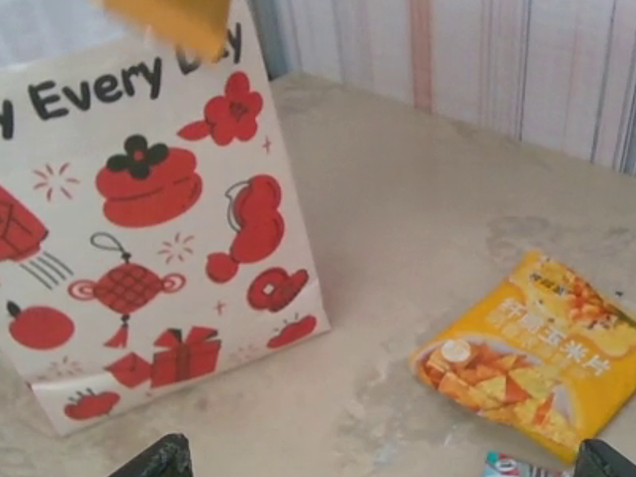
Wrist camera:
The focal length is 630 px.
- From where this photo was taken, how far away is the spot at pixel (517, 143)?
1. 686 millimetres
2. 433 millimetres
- 1
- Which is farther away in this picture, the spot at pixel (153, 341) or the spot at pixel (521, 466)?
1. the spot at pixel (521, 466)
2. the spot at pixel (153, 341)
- 2
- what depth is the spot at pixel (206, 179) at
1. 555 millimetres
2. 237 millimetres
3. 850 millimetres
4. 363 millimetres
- 4
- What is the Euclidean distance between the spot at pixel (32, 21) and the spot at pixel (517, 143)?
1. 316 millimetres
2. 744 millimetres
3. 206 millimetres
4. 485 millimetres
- 4
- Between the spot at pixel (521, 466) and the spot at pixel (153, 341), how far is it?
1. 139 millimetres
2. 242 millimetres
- 2
